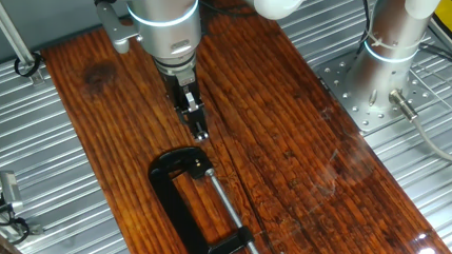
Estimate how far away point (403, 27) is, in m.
0.995
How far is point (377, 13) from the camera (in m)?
1.014
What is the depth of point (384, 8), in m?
0.991
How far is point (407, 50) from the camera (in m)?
1.056
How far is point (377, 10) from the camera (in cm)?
101.2
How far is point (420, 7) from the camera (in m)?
0.944
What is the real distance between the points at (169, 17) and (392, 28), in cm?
52.4
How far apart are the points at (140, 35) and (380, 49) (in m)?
0.559
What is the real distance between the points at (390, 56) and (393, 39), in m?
0.050
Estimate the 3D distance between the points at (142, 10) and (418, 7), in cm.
55.1
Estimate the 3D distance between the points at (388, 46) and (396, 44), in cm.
1.9
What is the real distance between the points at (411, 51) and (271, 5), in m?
0.538
